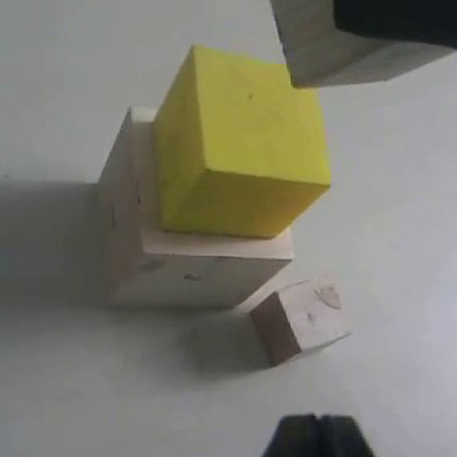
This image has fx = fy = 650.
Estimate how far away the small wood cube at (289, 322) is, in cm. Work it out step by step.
True span ≈ 5.5 cm
Edge pixels: (258, 335), (340, 303)
Span in pixels = √((340 − 258)² + (335 − 303)²) = 88 px
Depth = focal length × true span / span in pixels = 650 × 5.5 / 88 = 40.6 cm
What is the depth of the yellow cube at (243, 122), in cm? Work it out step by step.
True span ≈ 8.3 cm
Edge pixels: (236, 235), (248, 58)
Span in pixels = √((248 − 236)² + (235 − 58)²) = 177 px
Depth = focal length × true span / span in pixels = 650 × 8.3 / 177 = 30.5 cm
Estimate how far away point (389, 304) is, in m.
0.468
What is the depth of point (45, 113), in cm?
39.2
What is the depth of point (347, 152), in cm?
49.8
